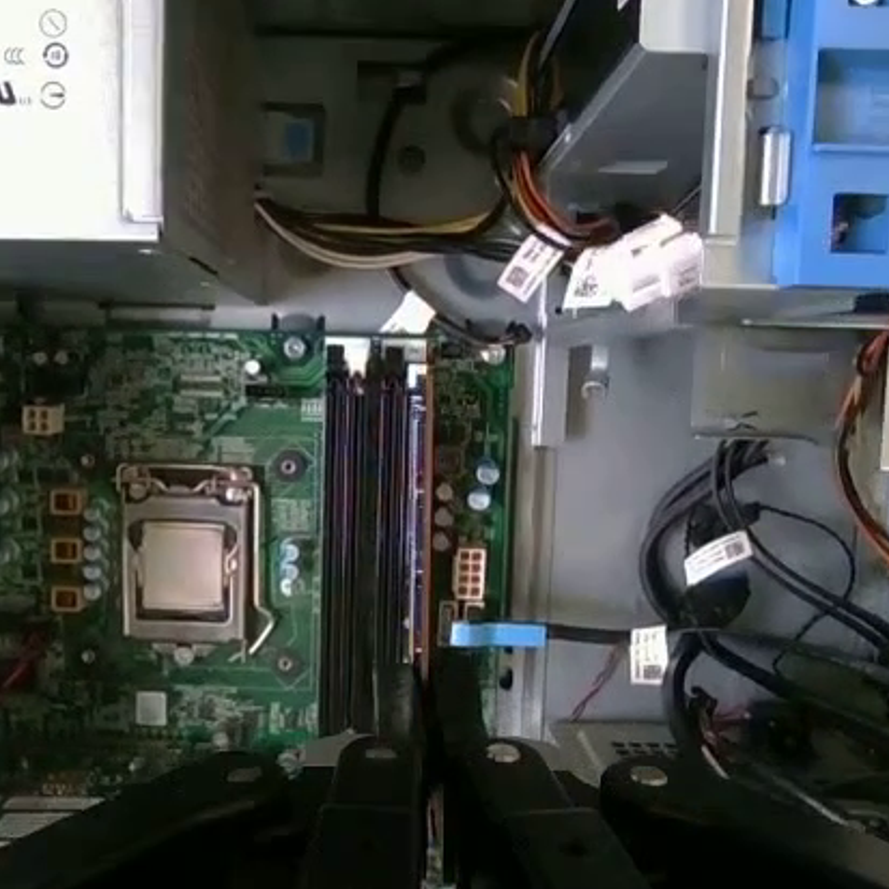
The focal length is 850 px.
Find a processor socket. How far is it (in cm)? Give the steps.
Pixel: (192, 515)
Endpoints: (191, 465), (198, 643)
Size in pixels = √((198 − 191)² + (643 − 465)²) = 178 px
Actual size ≈ 6.7 cm
Depth = focal length × actual size / size in pixels = 850 × 6.7 / 178 = 32.0 cm
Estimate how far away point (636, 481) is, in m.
0.33
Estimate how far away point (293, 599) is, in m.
0.32
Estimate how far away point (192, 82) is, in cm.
18.8
